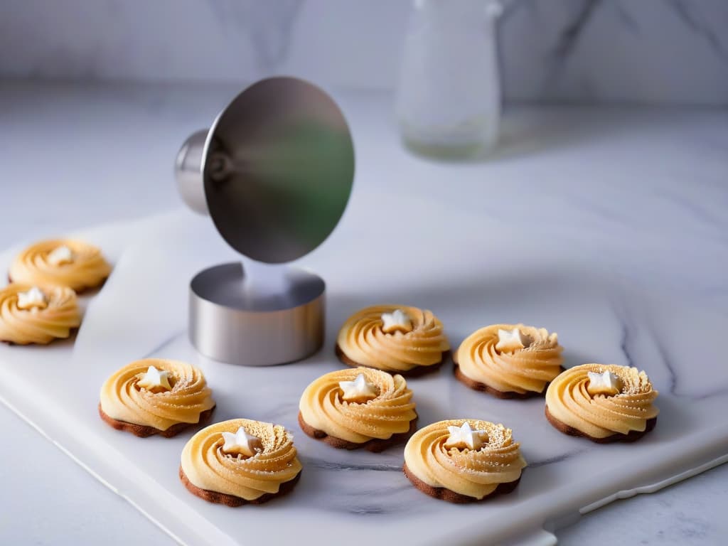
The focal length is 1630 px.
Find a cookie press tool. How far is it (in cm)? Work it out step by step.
Location: (265, 219)
Edge pixels: (247, 363), (282, 77)
Apparent span = √((282 − 247)² + (363 − 77)²) = 288 px
Actual span ≈ 13.9 cm
Distance from the camera = focal length × actual span ÷ apparent span = 1630 × 13.9 ÷ 288 = 78.7 cm
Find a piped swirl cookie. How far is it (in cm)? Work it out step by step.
Location: (463, 460)
Edge pixels: (405, 458), (525, 461)
Apparent span = √((525 − 405)² + (461 − 458)²) = 120 px
Actual span ≈ 4.9 cm
Distance from the camera = focal length × actual span ÷ apparent span = 1630 × 4.9 ÷ 120 = 66.6 cm
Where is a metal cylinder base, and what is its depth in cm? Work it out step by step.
Location: (254, 318)
Edge pixels: (189, 312), (323, 323)
Apparent span = √((323 − 189)² + (323 − 312)²) = 134 px
Actual span ≈ 6.3 cm
Distance from the camera = focal length × actual span ÷ apparent span = 1630 × 6.3 ÷ 134 = 76.6 cm
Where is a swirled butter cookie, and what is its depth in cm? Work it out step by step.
Location: (240, 463)
Edge pixels: (180, 466), (297, 458)
Apparent span = √((297 − 180)² + (466 − 458)²) = 117 px
Actual span ≈ 4.7 cm
Distance from the camera = focal length × actual span ÷ apparent span = 1630 × 4.7 ÷ 117 = 65.5 cm
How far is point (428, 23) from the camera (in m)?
1.035
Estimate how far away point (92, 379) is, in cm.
73.7
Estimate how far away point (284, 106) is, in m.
0.786
